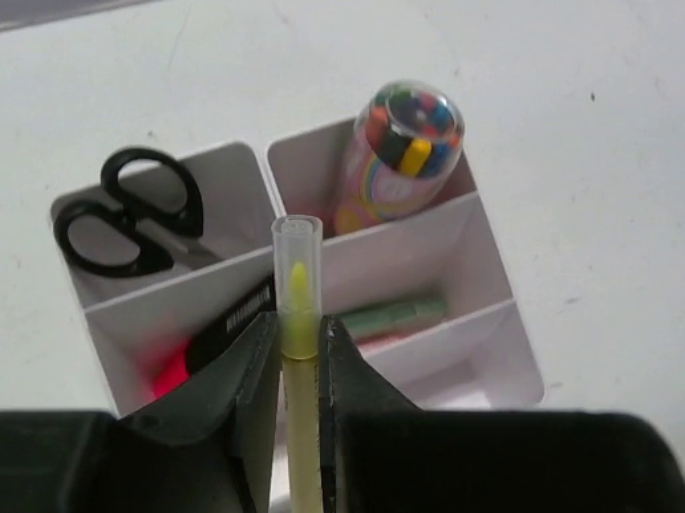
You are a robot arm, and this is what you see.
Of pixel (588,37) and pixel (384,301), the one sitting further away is pixel (588,37).
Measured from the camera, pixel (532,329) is 34.5 cm away.
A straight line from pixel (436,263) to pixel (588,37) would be 32.2 cm long.
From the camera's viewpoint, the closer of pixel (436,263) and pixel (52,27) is pixel (436,263).
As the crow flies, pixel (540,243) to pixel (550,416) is 36.6 cm.
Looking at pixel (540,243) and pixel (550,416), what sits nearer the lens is pixel (550,416).
